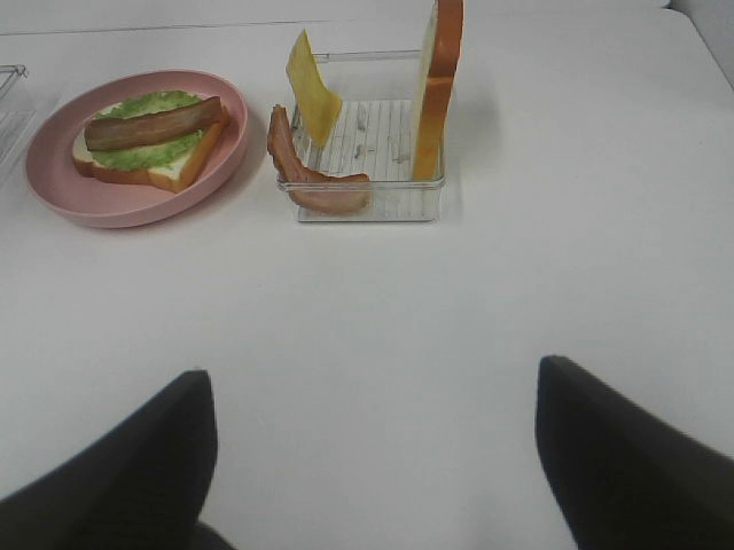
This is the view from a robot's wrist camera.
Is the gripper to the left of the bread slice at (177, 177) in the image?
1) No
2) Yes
1

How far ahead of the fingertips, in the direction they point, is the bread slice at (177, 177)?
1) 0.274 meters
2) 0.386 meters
2

